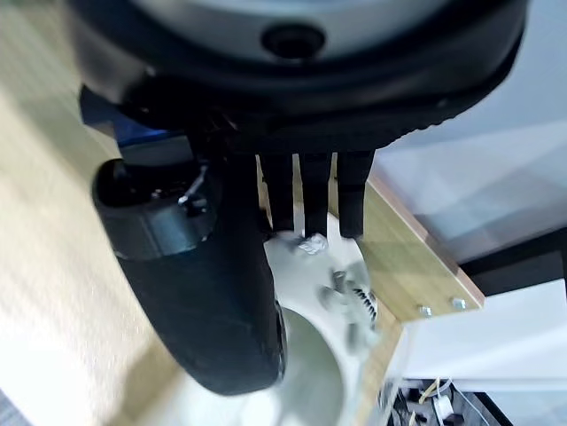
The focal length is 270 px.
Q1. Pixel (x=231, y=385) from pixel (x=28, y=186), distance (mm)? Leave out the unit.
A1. 203

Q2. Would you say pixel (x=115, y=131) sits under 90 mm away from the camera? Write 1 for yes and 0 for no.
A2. 1

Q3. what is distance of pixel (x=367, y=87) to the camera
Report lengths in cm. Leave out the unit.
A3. 4.9

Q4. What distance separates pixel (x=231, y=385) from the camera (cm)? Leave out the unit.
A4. 8.7

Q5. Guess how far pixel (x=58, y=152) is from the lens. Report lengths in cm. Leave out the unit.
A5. 20.5

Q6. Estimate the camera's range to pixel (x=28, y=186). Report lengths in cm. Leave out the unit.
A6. 18.5

